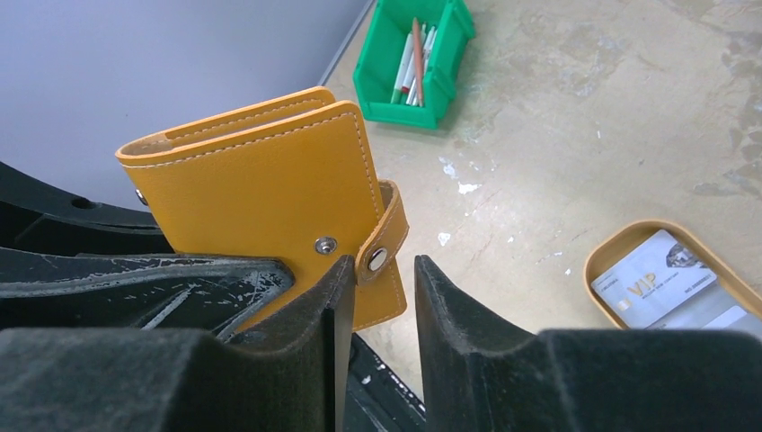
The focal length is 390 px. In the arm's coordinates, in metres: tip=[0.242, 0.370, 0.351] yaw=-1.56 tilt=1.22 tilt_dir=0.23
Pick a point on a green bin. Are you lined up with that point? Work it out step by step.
Green bin: pixel (440, 87)
Where the gripper would land if lowered vertically: (384, 262)
Offset right in the image: about -0.084 m, ignoring height (the point only appears right of the landing spot because of the viewpoint)
Offset up in the image: about 0.270 m
Image right, in the arm's axes = (cos(yaw), sin(yaw)) = (cos(-1.56), sin(-1.56)) = (0.011, -1.000)
Image up, in the arm's axes = (-sin(yaw), cos(yaw)) = (1.000, 0.011)
Move = offset right * image right + offset up * image up = -0.084 * (0.011, -1.000) + 0.270 * (1.000, 0.011) = (0.269, 0.087) m
Target = tip + move = (0.242, 0.370) + (0.269, 0.087) = (0.511, 0.457) m
Length of the move = sqrt(0.269^2 + 0.087^2) = 0.283 m
Lined up (within 0.02 m)? 0.283 >= 0.02, so no
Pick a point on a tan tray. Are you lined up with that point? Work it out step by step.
Tan tray: pixel (625, 240)
Where the gripper would land if lowered vertically: (384, 262)
Offset right in the image: about 0.091 m
Offset up in the image: about 0.058 m
Image right, in the arm's axes = (cos(yaw), sin(yaw)) = (cos(-1.56), sin(-1.56)) = (0.011, -1.000)
Image up, in the arm's axes = (-sin(yaw), cos(yaw)) = (1.000, 0.011)
Move = offset right * image right + offset up * image up = 0.091 * (0.011, -1.000) + 0.058 * (1.000, 0.011) = (0.059, -0.090) m
Target = tip + move = (0.242, 0.370) + (0.059, -0.090) = (0.301, 0.280) m
Length of the move = sqrt(0.059^2 + (-0.090)^2) = 0.108 m
Lined up (within 0.02 m)? 0.108 >= 0.02, so no
